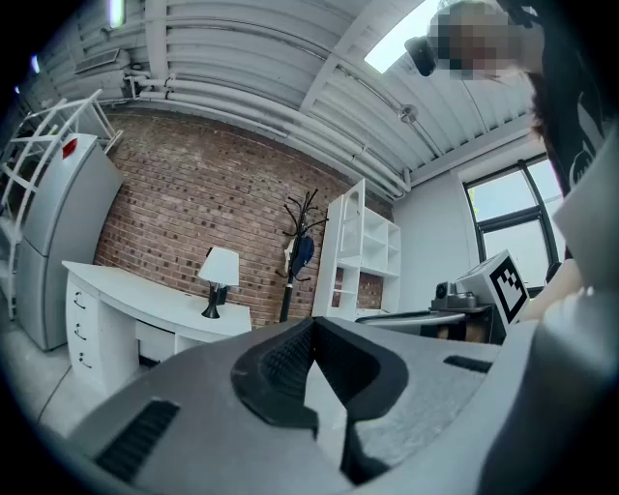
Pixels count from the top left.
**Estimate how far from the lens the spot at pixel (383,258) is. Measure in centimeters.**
150.4

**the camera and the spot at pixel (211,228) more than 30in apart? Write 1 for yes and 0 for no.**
1

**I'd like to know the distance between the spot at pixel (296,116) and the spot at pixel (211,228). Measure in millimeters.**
1337

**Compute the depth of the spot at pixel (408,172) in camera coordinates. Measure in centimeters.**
189.6

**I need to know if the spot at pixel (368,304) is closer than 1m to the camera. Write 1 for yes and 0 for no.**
0

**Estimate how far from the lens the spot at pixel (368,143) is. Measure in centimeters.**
164.3

